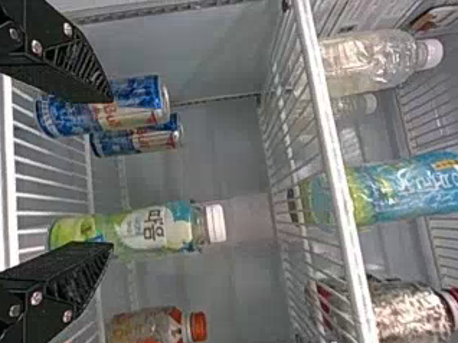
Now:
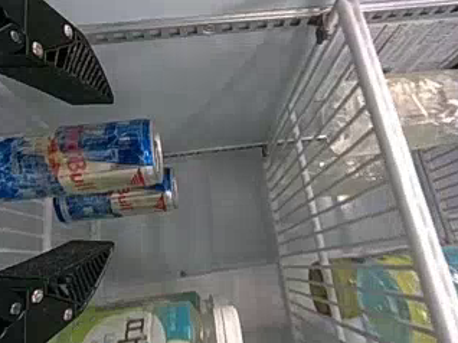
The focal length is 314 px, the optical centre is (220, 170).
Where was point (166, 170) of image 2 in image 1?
[173, 114]
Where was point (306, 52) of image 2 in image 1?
[277, 17]
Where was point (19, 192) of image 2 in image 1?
[73, 129]
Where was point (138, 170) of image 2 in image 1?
[152, 113]
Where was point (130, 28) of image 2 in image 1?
[140, 6]
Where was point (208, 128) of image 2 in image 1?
[208, 80]
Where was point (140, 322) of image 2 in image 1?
[157, 211]
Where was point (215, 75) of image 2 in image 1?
[208, 37]
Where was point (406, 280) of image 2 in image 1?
hidden
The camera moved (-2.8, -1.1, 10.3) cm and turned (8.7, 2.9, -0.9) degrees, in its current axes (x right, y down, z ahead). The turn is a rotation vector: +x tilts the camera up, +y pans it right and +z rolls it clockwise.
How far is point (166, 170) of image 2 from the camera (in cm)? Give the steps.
In image 1: (173, 114)
Lens distortion: small
Corrected for the turn = (173, 114) rotated by (-8.7, -2.9, 0.9) degrees = (158, 161)
Parallax in y = 161 − 170 = -9 px, too small to triangulate
Estimated depth ≈ 35.9 cm
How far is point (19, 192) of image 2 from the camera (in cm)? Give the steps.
In image 1: (73, 129)
Lens distortion: small
Corrected for the turn = (73, 129) rotated by (-8.7, -2.9, 0.9) degrees = (55, 174)
Parallax in x = 55 − 19 = 36 px
Pixels from centre = 55 − 220 = -165 px
Depth = (focal length × move right − pixels from centre × move ahead) ÷ parallax = (314 × (-2.8) − (-165) × 10.3) ÷ 36 = (-879.2 − (-1699.5)) ÷ 36 = 820.3 ÷ 36 = 22.8 cm
